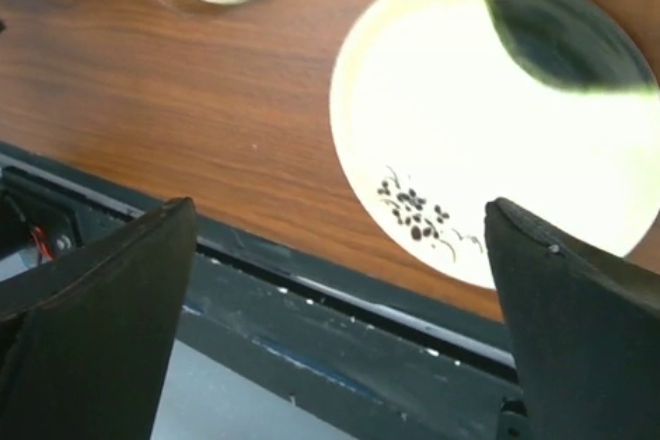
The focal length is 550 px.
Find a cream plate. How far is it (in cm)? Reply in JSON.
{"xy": [486, 86], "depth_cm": 24.5}
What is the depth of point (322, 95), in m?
0.302
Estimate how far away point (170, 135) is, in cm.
39.4
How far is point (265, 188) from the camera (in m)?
0.359
